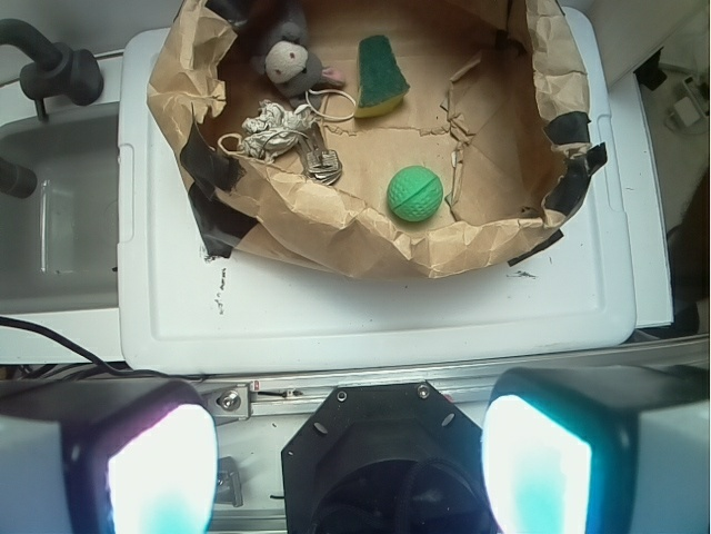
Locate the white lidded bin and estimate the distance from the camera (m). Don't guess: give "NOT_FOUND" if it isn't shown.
(x=367, y=310), 0.29 meters
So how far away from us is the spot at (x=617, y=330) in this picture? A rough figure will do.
0.27 meters
